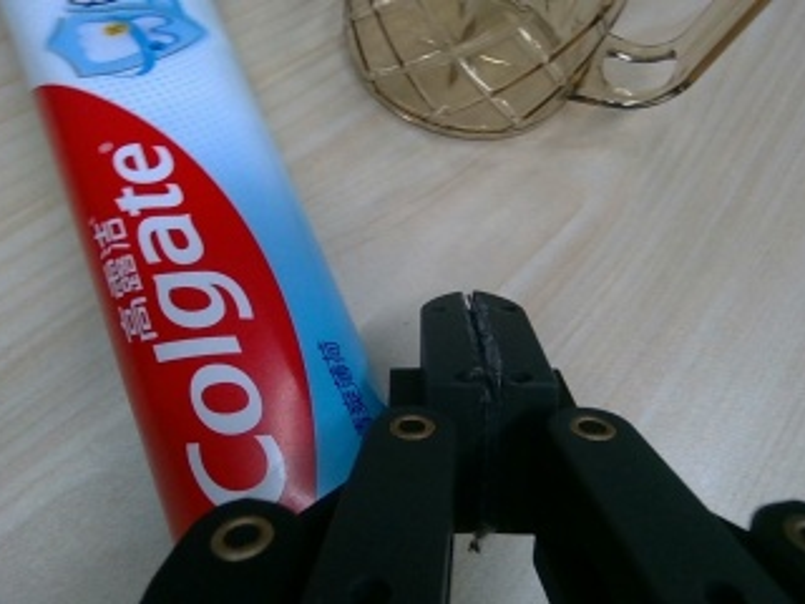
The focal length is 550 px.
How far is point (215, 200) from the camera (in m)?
0.103
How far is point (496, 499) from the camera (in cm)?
8.0
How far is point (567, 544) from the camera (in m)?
0.067
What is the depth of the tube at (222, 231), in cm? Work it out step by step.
True size ~ 3.9 cm
Edge pixels: (94, 273), (298, 207)
Size in pixels = sqrt((298 - 94)**2 + (273 - 207)**2) = 214 px
Distance = focal length * true size / size in pixels = 550 * 3.9 / 214 = 10.0 cm
